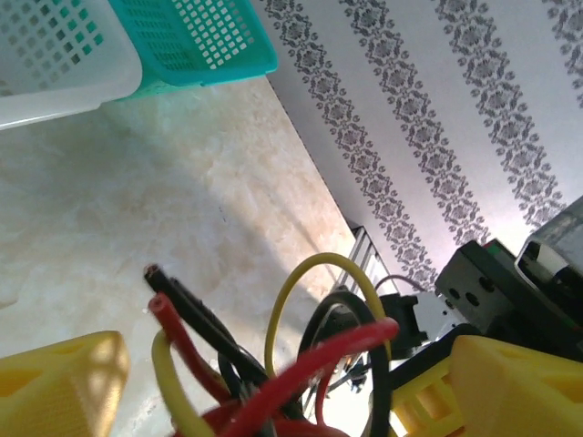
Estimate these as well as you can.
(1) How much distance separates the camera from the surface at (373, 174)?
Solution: 30.2 inches.
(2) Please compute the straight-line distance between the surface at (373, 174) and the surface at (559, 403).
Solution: 28.9 inches.
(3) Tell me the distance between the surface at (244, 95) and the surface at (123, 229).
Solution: 14.0 inches.
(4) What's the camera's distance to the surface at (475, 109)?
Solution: 25.3 inches.
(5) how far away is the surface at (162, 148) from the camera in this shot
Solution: 16.6 inches.
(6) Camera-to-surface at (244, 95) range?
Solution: 23.9 inches.
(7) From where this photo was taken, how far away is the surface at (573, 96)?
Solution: 22.8 inches.
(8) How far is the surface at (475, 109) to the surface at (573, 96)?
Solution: 5.6 inches.
